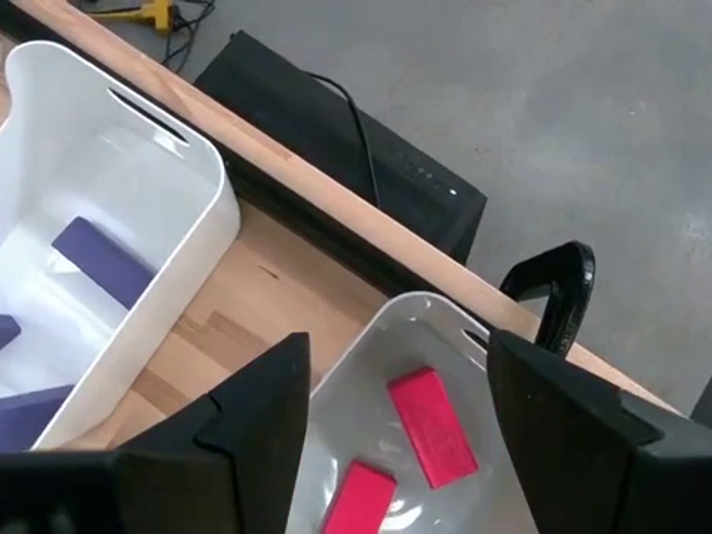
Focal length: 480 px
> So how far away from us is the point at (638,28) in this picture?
approx. 51.7 inches
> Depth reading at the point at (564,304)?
approx. 11.0 inches
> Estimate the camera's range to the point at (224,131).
approx. 12.7 inches
